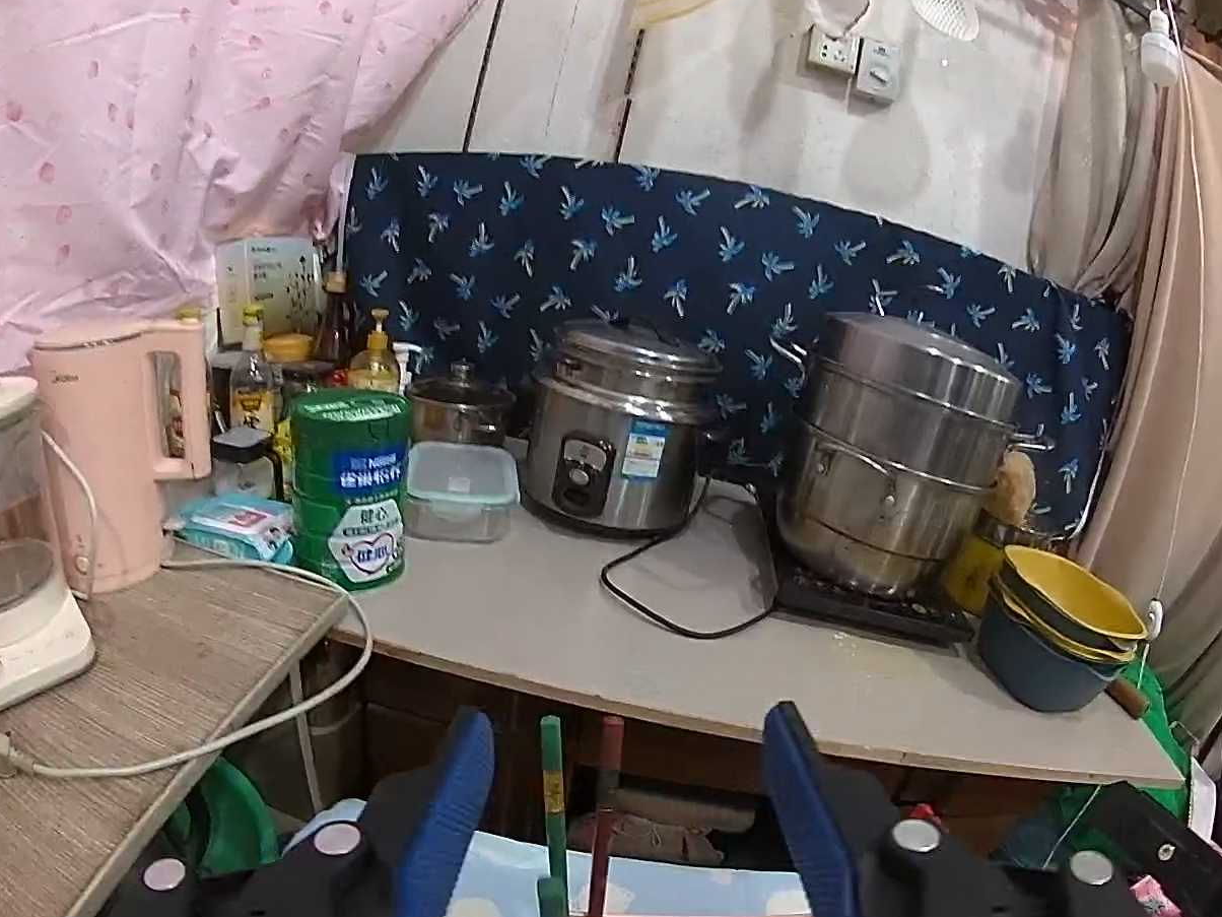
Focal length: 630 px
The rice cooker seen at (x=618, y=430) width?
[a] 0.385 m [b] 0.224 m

[b] 0.224 m

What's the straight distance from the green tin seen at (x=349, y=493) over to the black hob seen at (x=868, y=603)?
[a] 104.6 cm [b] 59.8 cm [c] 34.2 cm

[b] 59.8 cm

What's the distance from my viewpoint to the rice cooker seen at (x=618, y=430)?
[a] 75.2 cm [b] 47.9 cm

[a] 75.2 cm

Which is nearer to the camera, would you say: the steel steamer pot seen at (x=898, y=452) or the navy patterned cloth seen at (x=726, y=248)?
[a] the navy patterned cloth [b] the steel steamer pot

[b] the steel steamer pot

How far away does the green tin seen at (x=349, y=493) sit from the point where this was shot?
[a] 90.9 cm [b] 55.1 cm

[b] 55.1 cm

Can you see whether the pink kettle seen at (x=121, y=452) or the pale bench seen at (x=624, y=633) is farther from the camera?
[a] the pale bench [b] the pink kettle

[a] the pale bench

